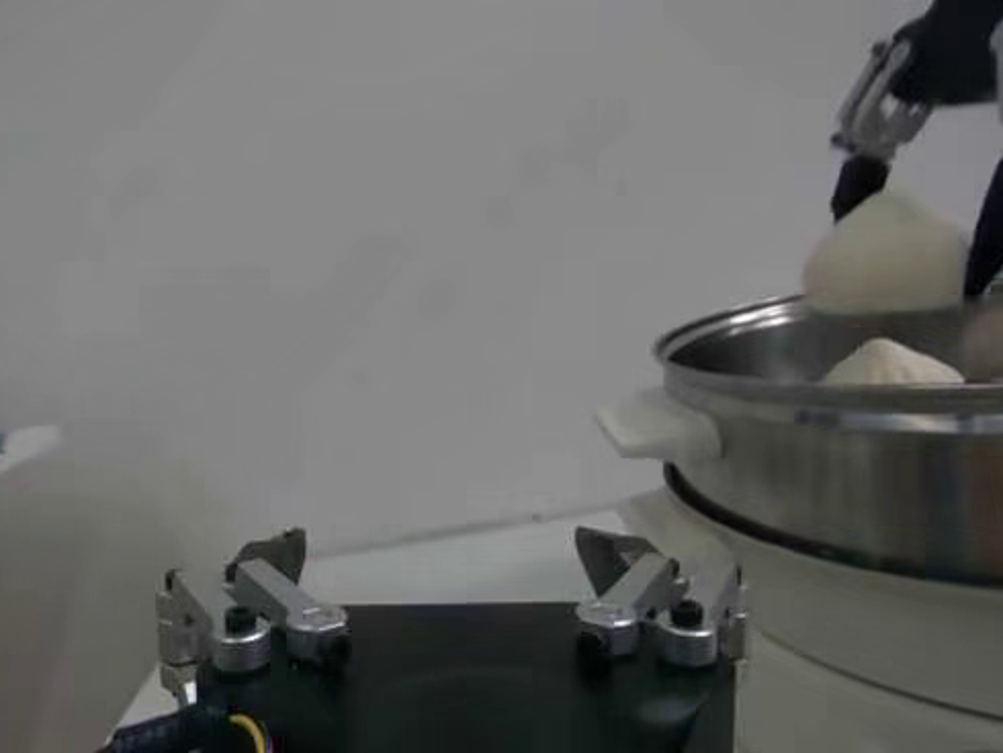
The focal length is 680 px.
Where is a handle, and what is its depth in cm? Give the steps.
Location: (658, 430)
Edges: (600, 424), (713, 424)
Size in pixels = 713 − 600 = 113 px
Physical size ≈ 5.8 cm
Distance = focal length × physical size / size in pixels = 680 × 5.8 / 113 = 34.9 cm
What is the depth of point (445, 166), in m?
0.663
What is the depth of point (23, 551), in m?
0.756
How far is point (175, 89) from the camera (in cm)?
66.0
